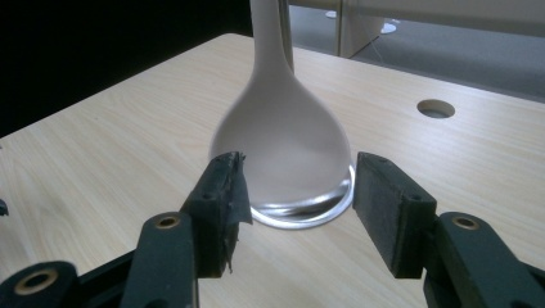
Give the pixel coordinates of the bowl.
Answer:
[283, 150]

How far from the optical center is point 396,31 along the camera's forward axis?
2.29 metres

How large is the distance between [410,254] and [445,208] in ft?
0.83

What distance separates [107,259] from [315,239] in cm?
21.1

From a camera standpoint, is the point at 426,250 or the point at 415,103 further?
the point at 415,103

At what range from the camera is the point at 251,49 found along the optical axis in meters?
0.61

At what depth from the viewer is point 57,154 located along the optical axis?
16.29 inches

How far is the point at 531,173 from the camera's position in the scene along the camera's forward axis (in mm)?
303

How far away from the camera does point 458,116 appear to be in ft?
1.26

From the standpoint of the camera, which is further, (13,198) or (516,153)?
(13,198)

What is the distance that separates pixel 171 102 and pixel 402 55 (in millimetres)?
1955

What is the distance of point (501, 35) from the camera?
2070 millimetres

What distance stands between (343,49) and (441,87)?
1539 mm

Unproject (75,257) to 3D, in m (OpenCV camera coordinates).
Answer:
(-0.203, 0.107, 0.286)

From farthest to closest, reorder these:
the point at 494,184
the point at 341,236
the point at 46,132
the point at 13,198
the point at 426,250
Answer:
the point at 46,132 > the point at 13,198 > the point at 494,184 > the point at 341,236 > the point at 426,250

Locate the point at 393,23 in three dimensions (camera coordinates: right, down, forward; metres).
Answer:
(1.024, -1.093, 2.331)

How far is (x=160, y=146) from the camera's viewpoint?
1.313ft

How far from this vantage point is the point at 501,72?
5.637 ft
